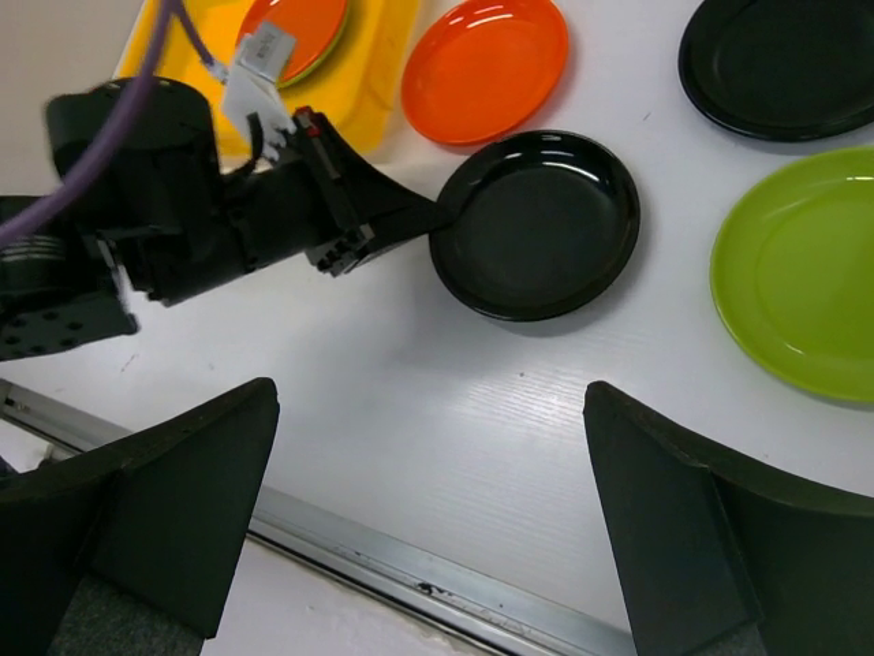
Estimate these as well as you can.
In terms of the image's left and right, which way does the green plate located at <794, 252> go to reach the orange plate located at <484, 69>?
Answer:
left
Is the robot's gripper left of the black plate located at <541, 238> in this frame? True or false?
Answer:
true
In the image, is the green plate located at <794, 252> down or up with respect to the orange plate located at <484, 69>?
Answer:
down
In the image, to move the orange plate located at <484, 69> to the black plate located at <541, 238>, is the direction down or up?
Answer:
down
